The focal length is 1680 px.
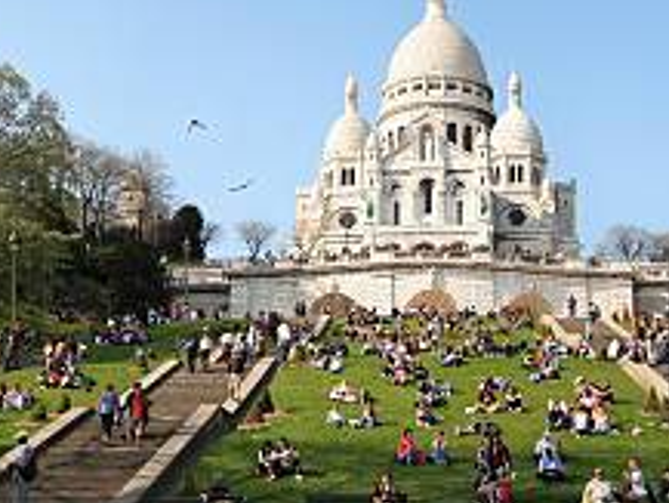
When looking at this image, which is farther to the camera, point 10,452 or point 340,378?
point 340,378

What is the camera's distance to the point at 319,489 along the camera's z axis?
21185 mm

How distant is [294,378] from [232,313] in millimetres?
41828

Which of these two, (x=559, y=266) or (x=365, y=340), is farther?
(x=559, y=266)

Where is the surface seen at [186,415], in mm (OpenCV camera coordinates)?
(-2427, 2702, 28217)

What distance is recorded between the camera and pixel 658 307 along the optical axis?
235 ft

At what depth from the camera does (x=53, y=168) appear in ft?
183

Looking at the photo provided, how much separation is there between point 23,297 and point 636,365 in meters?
19.6

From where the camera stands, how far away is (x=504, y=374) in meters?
35.8

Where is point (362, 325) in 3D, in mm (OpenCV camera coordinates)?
(822, 2158, 49214)

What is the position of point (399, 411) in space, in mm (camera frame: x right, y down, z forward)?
(1131, 2787, 29281)

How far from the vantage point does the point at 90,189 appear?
73.2 metres

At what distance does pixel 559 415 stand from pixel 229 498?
366 inches

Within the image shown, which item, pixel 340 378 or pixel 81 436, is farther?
pixel 340 378

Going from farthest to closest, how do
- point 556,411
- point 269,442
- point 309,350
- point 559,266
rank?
point 559,266 → point 309,350 → point 556,411 → point 269,442

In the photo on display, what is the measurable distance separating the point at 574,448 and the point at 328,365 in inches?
497

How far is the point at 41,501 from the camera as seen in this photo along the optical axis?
20.6 meters

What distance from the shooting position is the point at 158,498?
20.7 m

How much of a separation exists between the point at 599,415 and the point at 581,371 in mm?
9737

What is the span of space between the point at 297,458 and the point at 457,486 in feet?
7.39

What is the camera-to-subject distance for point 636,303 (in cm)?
7333

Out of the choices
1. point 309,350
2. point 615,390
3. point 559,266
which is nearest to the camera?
point 615,390

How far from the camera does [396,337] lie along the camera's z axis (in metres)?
42.9
